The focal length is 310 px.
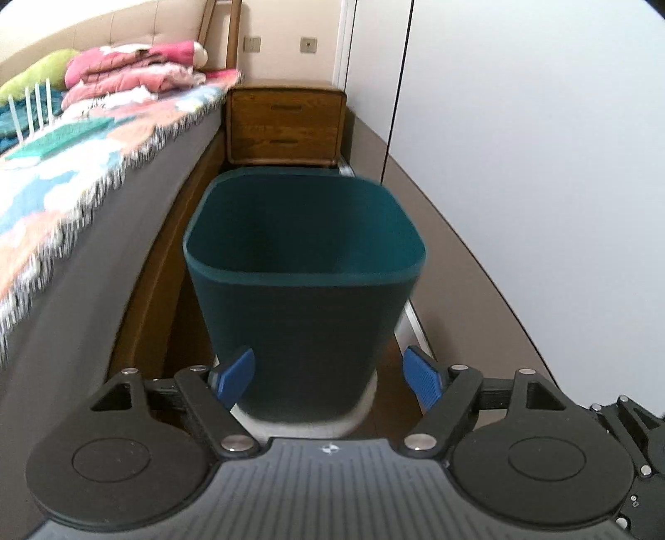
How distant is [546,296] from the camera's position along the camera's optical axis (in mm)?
305

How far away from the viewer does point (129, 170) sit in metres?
0.361

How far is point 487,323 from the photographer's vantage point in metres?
0.421

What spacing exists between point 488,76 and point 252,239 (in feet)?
1.428

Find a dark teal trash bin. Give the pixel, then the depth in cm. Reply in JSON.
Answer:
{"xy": [303, 291], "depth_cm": 22.2}

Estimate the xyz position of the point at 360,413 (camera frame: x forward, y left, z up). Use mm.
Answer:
(424, -50, -205)

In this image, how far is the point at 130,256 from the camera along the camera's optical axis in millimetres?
389

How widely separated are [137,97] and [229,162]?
1.809ft

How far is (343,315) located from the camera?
0.247 metres

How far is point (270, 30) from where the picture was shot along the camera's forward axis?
1089 mm

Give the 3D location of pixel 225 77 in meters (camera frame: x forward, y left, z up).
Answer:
(1.058, 0.424, 0.822)

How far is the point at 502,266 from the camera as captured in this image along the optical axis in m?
0.389

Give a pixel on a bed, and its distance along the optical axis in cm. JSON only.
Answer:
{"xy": [83, 175], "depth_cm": 29.6}

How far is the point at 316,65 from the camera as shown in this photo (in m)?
1.242

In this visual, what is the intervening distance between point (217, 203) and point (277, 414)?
0.269 meters

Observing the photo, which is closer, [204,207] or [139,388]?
[139,388]

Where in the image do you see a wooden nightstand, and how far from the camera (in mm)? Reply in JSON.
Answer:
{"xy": [286, 125], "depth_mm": 1109}

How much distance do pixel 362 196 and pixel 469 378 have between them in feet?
1.098

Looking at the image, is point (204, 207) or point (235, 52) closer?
point (204, 207)

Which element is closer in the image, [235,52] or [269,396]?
[269,396]
